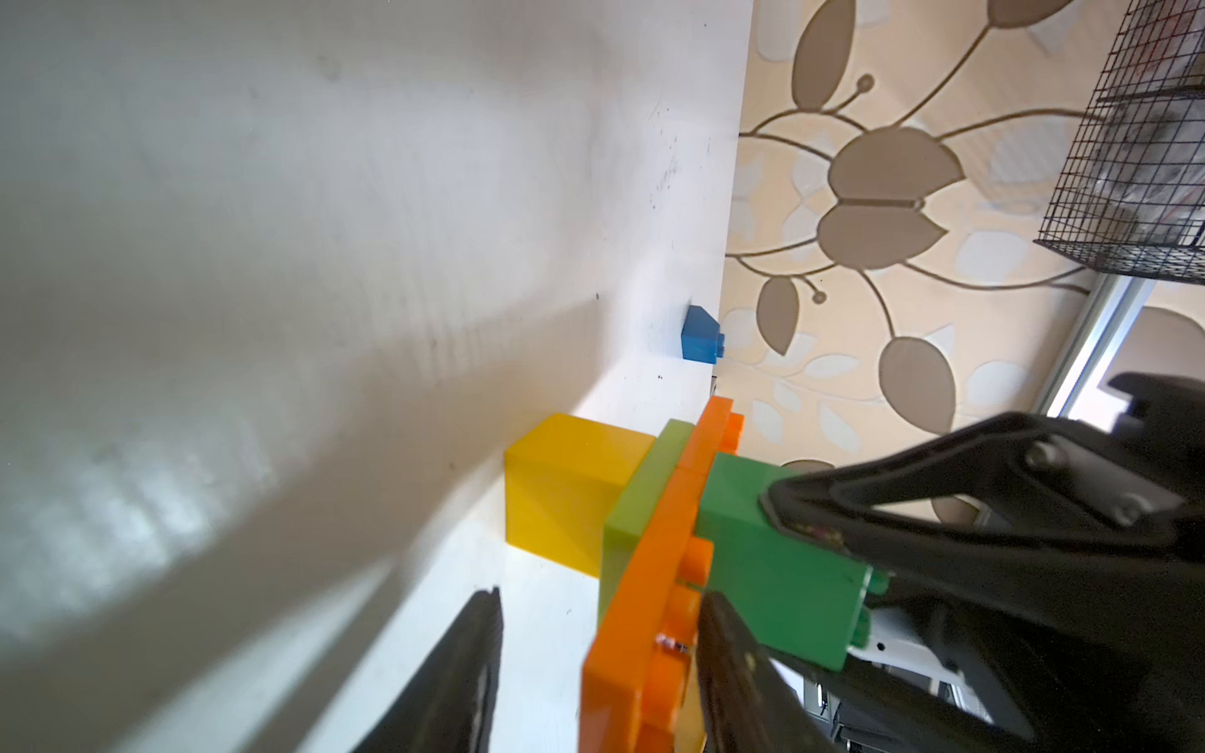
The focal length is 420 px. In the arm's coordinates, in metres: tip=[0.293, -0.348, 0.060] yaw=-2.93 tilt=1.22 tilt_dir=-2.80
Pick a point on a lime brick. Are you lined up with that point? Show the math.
Lime brick: pixel (636, 515)
Going straight down, the gripper lands at: (453, 564)
Error right in the image ≈ 0.015 m
Error up in the image ≈ 0.016 m
Image right, in the arm's axes = (cos(yaw), sin(yaw)) = (cos(-2.93), sin(-2.93)) = (-0.978, -0.210)
Image up, in the arm's axes = (-sin(yaw), cos(yaw)) = (0.210, -0.978)
Move = error right × image right + error up × image up = 0.015 × (-0.978, -0.210) + 0.016 × (0.210, -0.978) = (-0.011, -0.019) m
New position = tip + move = (0.293, -0.348) + (-0.011, -0.019) = (0.282, -0.367) m
Distance to move = √((-0.011)² + (-0.019)²) = 0.022 m
Lined up (within 0.02 m)? 0.022 ≥ 0.02, so no
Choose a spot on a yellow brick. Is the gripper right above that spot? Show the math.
Yellow brick: pixel (560, 488)
Going straight down, the gripper lands at: (453, 564)
Error right in the image ≈ 0.025 m
Error up in the image ≈ 0.011 m
Image right, in the arm's axes = (cos(yaw), sin(yaw)) = (cos(-2.93), sin(-2.93)) = (-0.978, -0.210)
Image up, in the arm's axes = (-sin(yaw), cos(yaw)) = (0.210, -0.978)
Move = error right × image right + error up × image up = 0.025 × (-0.978, -0.210) + 0.011 × (0.210, -0.978) = (-0.022, -0.016) m
New position = tip + move = (0.293, -0.348) + (-0.022, -0.016) = (0.271, -0.364) m
Distance to move = √((-0.022)² + (-0.016)²) = 0.027 m
Lined up (within 0.02 m)? 0.027 ≥ 0.02, so no
